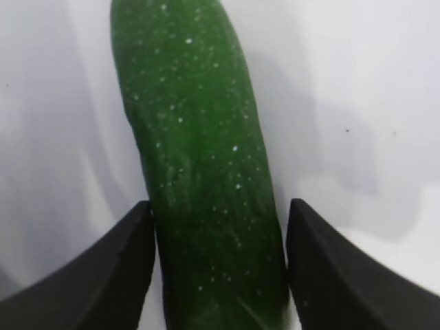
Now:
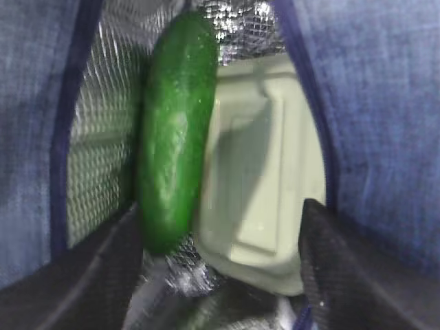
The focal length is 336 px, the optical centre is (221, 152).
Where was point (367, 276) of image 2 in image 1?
on the gripper
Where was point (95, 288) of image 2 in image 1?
on the gripper
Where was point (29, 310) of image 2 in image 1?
on the gripper
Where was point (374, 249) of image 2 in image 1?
on the gripper
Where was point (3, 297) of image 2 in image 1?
on the gripper
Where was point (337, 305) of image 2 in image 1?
on the gripper
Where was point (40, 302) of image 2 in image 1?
on the gripper
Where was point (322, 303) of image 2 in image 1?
on the gripper
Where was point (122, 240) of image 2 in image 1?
on the gripper
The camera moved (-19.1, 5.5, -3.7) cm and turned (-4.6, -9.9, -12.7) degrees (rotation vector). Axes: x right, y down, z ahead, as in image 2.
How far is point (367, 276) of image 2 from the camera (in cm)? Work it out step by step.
In image 1: it moves with the camera, so can't triangulate
Depth ≈ 7.4 cm
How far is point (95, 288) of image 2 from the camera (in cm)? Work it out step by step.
In image 1: it moves with the camera, so can't triangulate
Depth ≈ 8.1 cm
